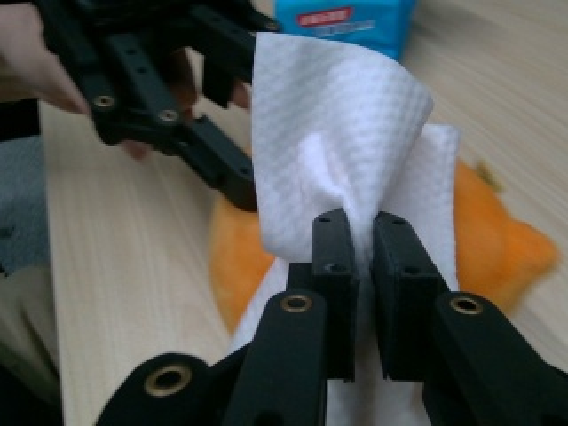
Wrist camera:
Please determine how far apart the surface at <517, 323> and the surface at <272, 254> are. Approximately 142 mm.
Where along the depth axis is the surface at <517, 323>, counting from the camera? Approximately 184 mm.
How far does the surface at <387, 94> lie from the point of view of this shot? Approximately 109 mm.
Calculate the distance from the surface at <458, 249> to the surface at <339, 322>. Approximately 62 mm.
How much extra depth does the surface at <197, 318> have over the surface at <458, 249>? Approximately 96 mm.
